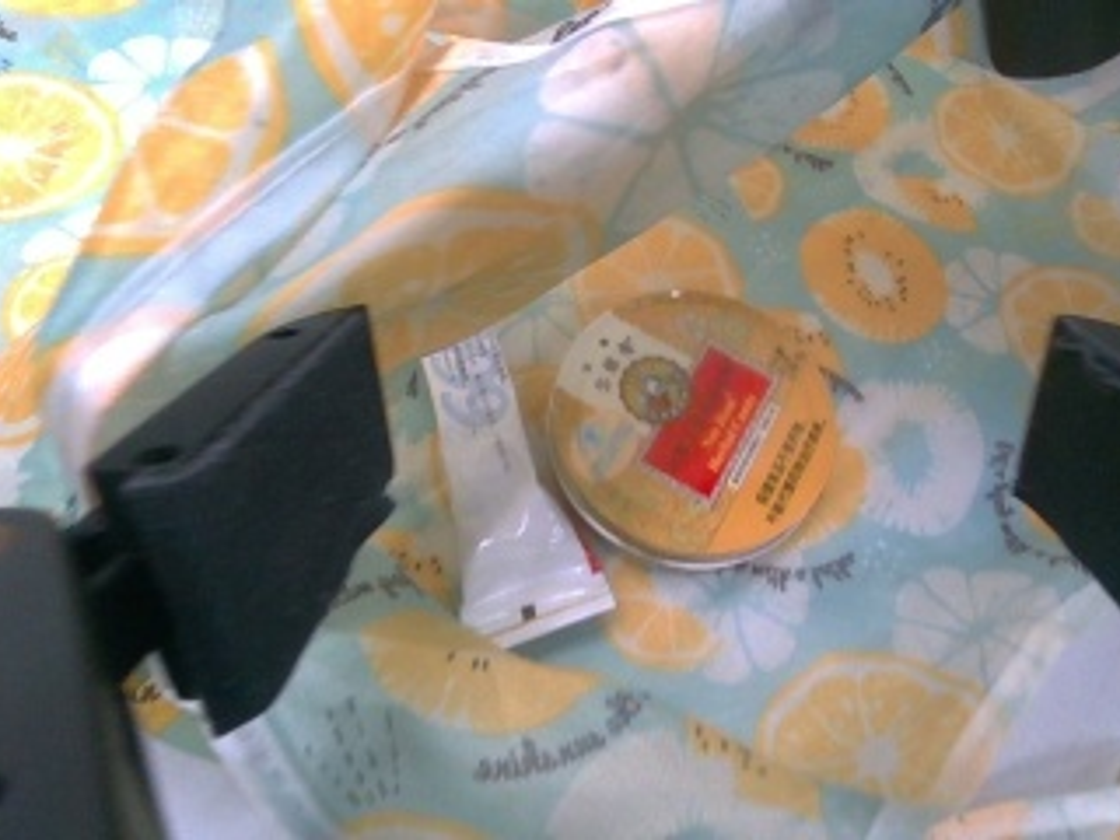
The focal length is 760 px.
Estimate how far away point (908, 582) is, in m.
0.20
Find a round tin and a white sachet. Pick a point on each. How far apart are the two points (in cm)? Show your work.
Round tin: pixel (694, 428), depth ≈ 18.2 cm
White sachet: pixel (512, 502), depth ≈ 17.9 cm
Offset in the image plane ≈ 4.6 cm
Depth offset = 18.2 − 17.9 = 0.3 cm
Straight-line distance = √(offset in the image plane² + depth offset²) = √(4.6² + 0.3²) = 4.6 cm
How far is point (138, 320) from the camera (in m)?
0.10
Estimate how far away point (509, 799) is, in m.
0.12
